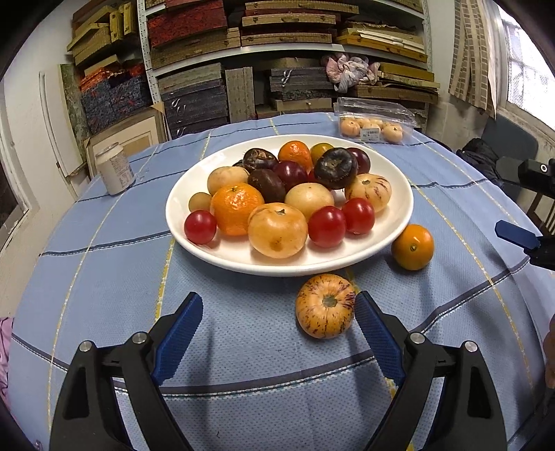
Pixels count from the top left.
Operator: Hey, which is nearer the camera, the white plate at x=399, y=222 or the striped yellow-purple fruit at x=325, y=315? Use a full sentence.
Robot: Of the white plate at x=399, y=222 and the striped yellow-purple fruit at x=325, y=315, the shallower in depth is the striped yellow-purple fruit.
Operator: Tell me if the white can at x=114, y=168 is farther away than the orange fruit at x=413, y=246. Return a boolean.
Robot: True
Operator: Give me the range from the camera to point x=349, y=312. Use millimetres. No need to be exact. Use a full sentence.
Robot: In this image, the depth of point x=349, y=312 is roughly 112 mm.
